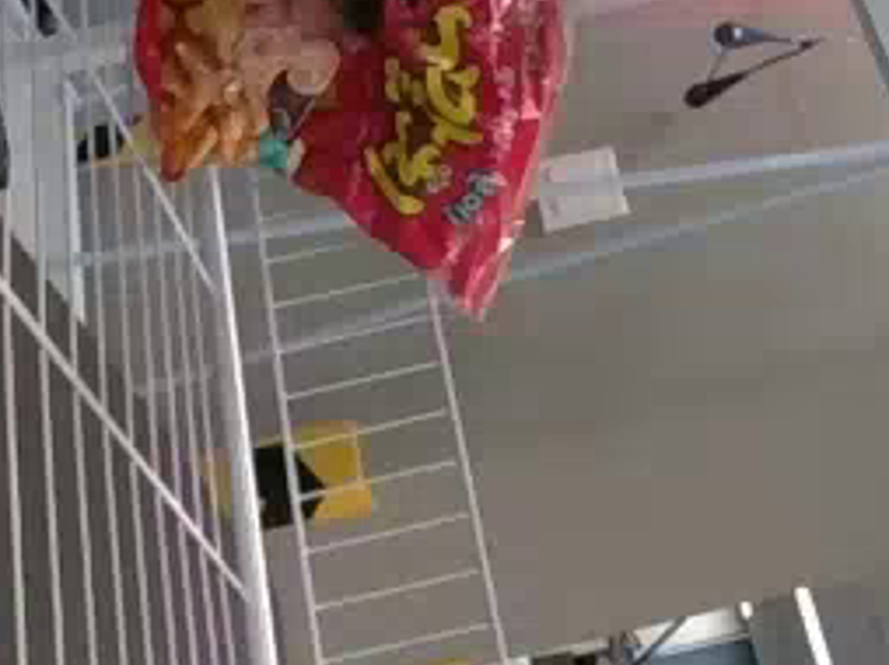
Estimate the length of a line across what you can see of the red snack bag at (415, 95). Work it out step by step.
Physical size ~ 9.4 cm
Opposite edges: (342, 73), (543, 135)
Size in pixels = sqrt((543 - 342)**2 + (135 - 73)**2) = 210 px
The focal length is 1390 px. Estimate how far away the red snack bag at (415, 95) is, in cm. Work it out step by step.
Depth = focal length * physical size / size in pixels = 1390 * 9.4 / 210 = 62.2 cm
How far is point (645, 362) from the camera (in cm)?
180.6
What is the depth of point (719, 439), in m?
1.907
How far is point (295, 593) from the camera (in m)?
2.015
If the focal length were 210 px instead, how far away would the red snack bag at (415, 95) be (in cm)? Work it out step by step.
Depth = focal length * physical size / size in pixels = 210 * 9.4 / 210 = 9.4 cm
